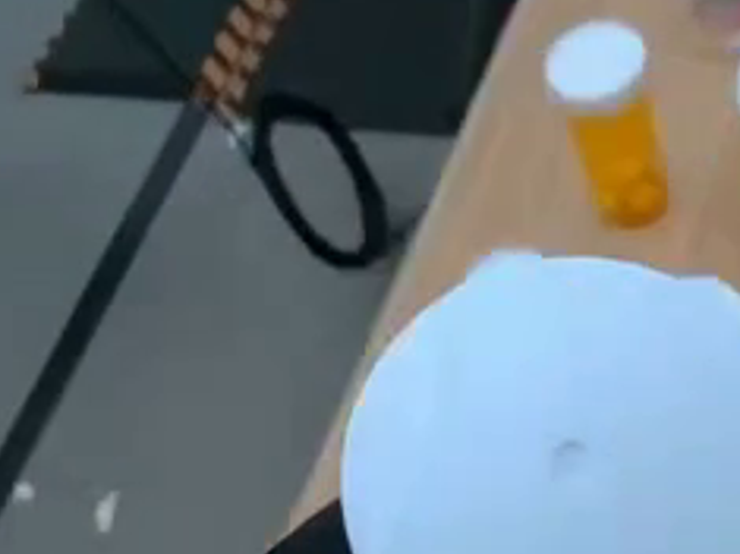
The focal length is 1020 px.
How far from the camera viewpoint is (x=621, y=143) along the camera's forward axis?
277mm

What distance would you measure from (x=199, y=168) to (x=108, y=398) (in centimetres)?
45.5

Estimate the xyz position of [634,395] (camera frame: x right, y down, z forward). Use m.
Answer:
(0.022, 0.010, 0.082)

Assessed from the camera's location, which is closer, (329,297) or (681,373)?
(681,373)

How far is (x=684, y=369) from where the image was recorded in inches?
3.24

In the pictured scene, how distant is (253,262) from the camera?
171.5cm

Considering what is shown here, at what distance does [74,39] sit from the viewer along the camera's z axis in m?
2.254

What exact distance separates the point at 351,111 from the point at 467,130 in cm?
147.8

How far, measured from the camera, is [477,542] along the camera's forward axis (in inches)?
3.09

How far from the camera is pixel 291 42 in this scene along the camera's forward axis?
196.6cm

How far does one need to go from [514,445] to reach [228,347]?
1580 mm

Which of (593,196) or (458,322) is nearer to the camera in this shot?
(458,322)

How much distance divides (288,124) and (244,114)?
25.0 centimetres

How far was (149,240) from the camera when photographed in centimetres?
183.6

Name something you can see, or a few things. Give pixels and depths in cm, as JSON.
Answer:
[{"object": "round cap", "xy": [580, 495], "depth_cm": 7.9}]

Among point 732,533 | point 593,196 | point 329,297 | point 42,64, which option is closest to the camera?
point 732,533

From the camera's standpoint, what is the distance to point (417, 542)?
80 mm

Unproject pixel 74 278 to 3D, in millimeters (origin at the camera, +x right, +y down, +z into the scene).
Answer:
(-513, 8, 1860)
